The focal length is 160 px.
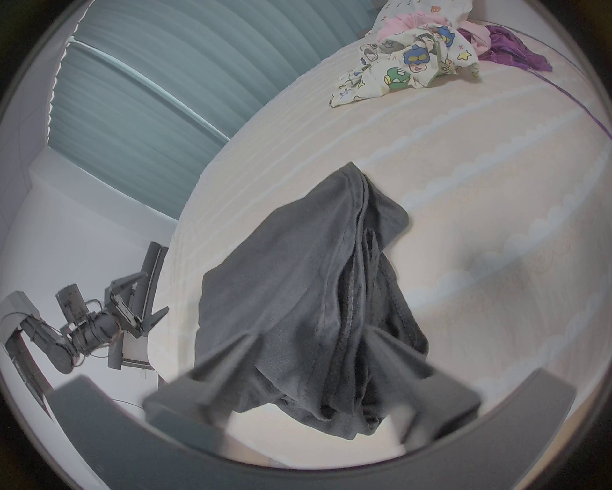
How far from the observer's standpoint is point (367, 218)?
135 millimetres

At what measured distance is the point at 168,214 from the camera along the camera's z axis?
1.970 meters

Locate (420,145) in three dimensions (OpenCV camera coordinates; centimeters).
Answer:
(12.1, -10.6, 13.7)

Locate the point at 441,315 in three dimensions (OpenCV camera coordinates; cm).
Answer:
(9.0, 4.6, 8.5)

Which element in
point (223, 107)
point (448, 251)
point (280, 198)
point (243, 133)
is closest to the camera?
point (448, 251)

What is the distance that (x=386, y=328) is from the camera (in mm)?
101

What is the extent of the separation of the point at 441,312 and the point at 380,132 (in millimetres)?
209

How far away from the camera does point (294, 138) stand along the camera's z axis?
318mm

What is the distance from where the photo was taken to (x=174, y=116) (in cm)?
98.3

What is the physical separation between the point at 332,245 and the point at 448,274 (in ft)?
0.307

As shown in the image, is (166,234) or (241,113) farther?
(166,234)

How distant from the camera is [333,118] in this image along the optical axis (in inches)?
10.17

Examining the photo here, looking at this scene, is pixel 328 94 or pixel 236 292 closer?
pixel 236 292

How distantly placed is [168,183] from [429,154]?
237.6 centimetres

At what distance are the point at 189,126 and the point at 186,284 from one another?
1569 mm

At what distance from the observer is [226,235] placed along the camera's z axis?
32.6 cm

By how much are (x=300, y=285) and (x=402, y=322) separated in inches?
3.56

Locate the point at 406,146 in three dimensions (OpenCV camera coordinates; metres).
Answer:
(0.110, -0.107, 0.147)

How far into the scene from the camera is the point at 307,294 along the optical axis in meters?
0.142

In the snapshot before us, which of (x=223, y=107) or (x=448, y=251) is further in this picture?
(x=223, y=107)

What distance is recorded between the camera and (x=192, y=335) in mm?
272

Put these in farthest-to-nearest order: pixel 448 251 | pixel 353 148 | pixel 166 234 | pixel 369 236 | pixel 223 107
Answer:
pixel 166 234 > pixel 223 107 > pixel 353 148 > pixel 369 236 > pixel 448 251

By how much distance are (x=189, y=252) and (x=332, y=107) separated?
576mm
